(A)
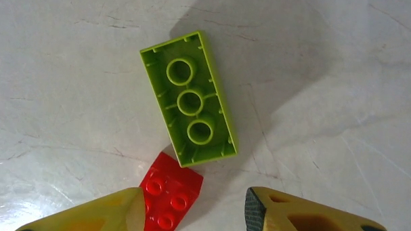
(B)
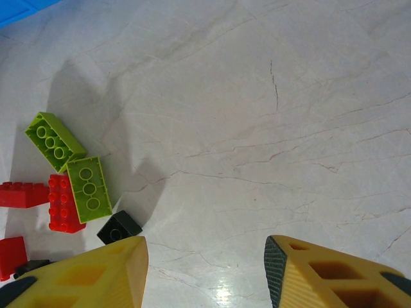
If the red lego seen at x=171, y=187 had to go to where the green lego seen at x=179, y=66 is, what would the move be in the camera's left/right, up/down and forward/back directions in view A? Right: 5 mm / up: 64 mm / back: 13 mm
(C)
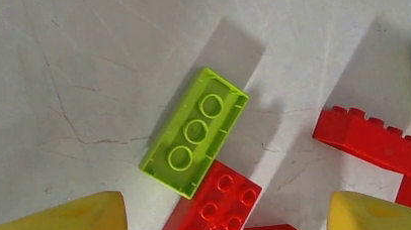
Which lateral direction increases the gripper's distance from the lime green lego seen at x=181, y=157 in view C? Right
